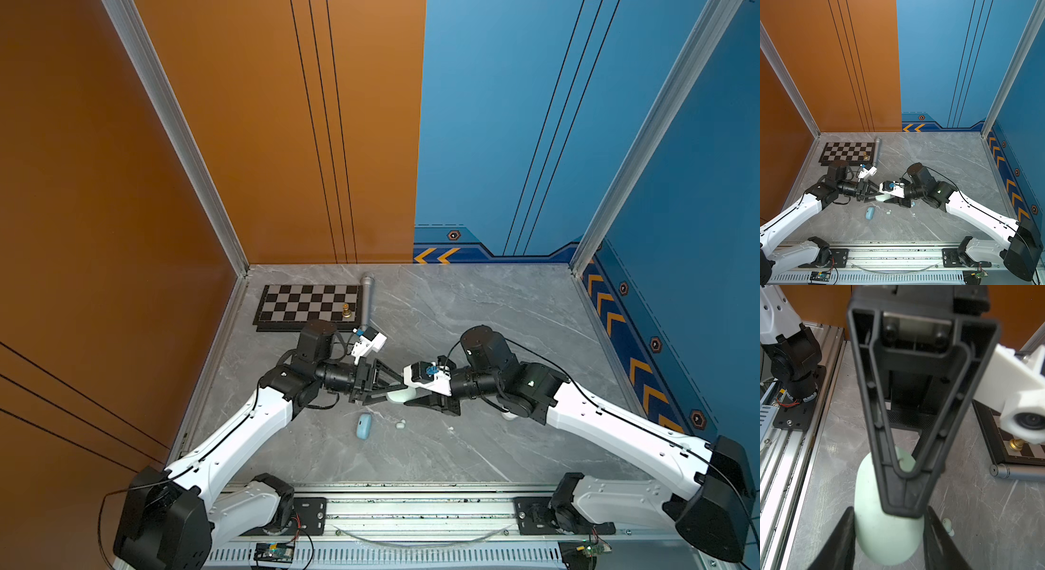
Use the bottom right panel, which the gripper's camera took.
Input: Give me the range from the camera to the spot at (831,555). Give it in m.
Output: 0.060
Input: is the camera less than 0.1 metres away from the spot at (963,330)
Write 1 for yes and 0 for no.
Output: 1
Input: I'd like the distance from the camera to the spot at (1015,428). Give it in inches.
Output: 4.8
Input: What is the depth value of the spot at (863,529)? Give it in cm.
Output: 8.3
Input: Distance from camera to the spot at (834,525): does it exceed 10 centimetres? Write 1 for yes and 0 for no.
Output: 1
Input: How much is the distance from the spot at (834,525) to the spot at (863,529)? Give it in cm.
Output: 23.2
